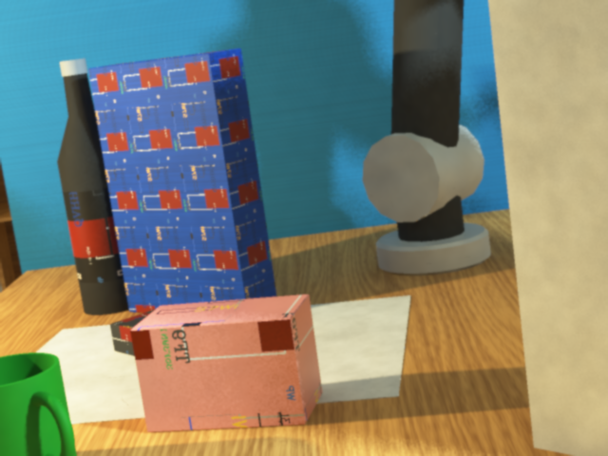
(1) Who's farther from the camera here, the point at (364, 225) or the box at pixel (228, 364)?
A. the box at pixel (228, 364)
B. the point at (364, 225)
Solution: B. the point at (364, 225)
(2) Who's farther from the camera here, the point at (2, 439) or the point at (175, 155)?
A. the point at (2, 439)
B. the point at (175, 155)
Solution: B. the point at (175, 155)
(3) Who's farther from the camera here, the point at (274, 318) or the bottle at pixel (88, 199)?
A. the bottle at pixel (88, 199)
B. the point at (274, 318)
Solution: A. the bottle at pixel (88, 199)
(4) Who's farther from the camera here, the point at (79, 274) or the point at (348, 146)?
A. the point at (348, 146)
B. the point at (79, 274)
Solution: A. the point at (348, 146)
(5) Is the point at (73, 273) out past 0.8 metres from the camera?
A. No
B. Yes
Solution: B. Yes
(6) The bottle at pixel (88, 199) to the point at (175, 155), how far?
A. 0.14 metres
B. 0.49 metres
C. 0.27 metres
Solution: A. 0.14 metres
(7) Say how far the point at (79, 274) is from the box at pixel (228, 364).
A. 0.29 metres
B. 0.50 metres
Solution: B. 0.50 metres
